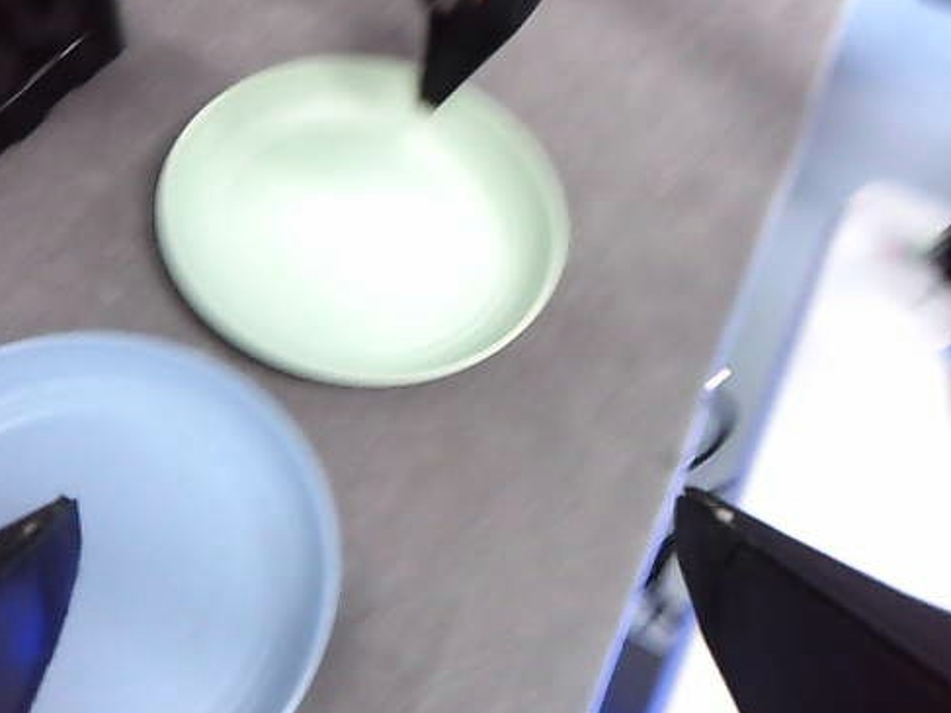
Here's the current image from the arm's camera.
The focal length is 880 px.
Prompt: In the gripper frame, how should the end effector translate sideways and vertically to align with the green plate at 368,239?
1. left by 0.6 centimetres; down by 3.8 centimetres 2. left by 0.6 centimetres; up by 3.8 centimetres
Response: 1. left by 0.6 centimetres; down by 3.8 centimetres

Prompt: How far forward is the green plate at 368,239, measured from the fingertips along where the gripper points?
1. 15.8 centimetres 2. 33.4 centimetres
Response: 2. 33.4 centimetres

